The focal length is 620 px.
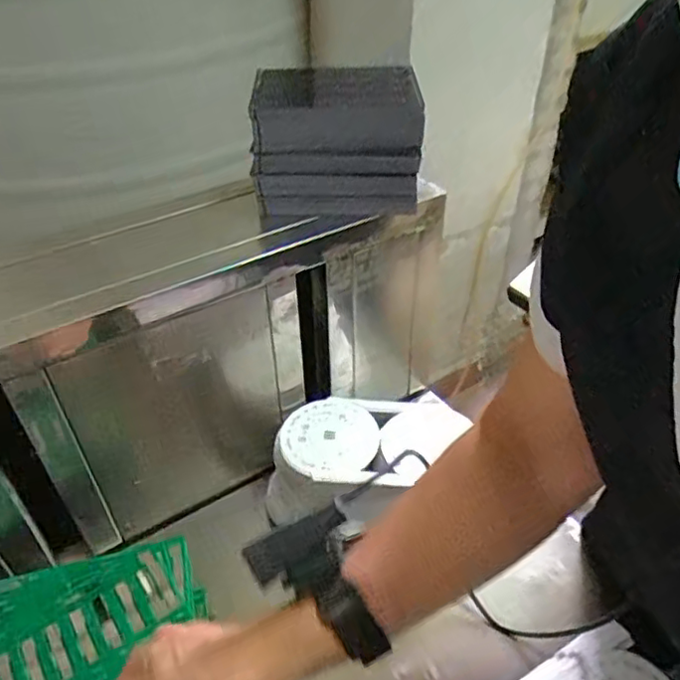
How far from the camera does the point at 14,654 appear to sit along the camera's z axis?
47.9 centimetres

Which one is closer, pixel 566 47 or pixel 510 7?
pixel 510 7

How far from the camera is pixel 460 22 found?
997 millimetres

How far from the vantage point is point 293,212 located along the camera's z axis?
1.854 feet

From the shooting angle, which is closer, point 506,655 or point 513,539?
point 513,539

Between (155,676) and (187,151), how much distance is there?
34.79 inches

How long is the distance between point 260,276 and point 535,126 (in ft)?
3.039

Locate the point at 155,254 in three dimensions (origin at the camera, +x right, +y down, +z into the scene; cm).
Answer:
(-17.2, -8.0, 57.5)

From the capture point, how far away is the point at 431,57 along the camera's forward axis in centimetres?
100.1

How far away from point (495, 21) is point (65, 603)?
1049mm

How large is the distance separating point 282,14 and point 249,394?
789mm

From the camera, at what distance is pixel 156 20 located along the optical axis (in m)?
0.878

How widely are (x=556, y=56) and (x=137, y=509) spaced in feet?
3.607

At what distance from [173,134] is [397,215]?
2.066 feet

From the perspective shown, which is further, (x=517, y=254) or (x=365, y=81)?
(x=517, y=254)

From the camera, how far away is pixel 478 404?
1689mm

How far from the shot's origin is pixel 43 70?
0.905m

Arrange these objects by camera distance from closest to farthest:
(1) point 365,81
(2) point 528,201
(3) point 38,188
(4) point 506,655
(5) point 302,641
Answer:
(5) point 302,641 → (1) point 365,81 → (4) point 506,655 → (3) point 38,188 → (2) point 528,201

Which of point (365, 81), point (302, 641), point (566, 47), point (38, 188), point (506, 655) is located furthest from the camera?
point (566, 47)

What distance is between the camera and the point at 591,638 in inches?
20.19

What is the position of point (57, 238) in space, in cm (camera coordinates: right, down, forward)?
(-24.8, -8.9, 54.2)

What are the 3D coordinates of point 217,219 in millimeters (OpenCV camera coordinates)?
(-120, -118, 602)

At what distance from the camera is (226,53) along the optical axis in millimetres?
1020
